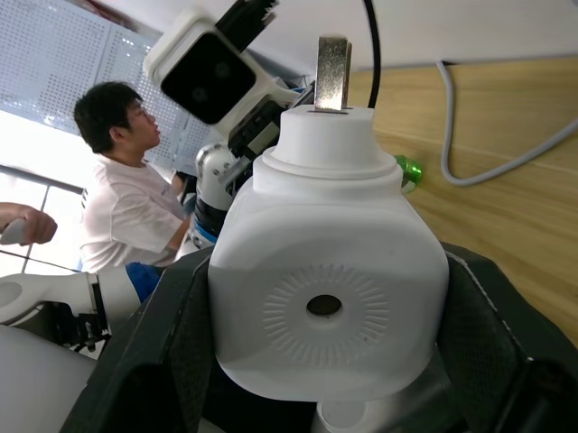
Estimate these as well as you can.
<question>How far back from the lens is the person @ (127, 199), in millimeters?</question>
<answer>Around 982 mm</answer>
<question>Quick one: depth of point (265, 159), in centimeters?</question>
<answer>Around 9 cm</answer>
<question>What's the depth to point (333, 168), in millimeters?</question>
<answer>Around 78 mm</answer>
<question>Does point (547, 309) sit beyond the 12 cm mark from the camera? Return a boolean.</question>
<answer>True</answer>
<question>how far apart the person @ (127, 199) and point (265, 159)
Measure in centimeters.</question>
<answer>Around 100 cm</answer>
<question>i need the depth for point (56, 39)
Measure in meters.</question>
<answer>Around 1.14 m</answer>
